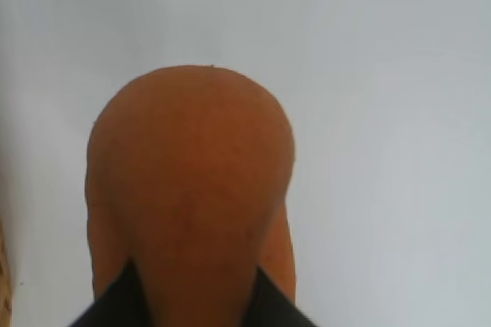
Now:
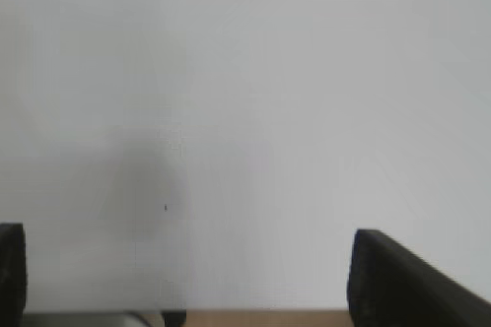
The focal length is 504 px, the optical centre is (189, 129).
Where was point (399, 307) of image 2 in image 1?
on the gripper
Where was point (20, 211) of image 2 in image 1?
out of view
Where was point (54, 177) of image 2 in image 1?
out of view
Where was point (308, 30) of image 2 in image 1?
out of view
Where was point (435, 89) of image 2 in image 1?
out of view
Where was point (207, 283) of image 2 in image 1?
out of view
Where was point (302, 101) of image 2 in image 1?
out of view
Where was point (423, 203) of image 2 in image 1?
out of view
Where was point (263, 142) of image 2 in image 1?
out of view
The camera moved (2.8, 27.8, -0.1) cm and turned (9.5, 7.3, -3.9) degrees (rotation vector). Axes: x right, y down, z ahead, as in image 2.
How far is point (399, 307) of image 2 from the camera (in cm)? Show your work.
Match in image 1: it moves with the camera, so can't triangulate
Depth by eye ≈ 9.8 cm
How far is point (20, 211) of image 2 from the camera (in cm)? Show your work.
Match in image 1: out of view, so can't triangulate
Depth by eye ≈ 28.9 cm
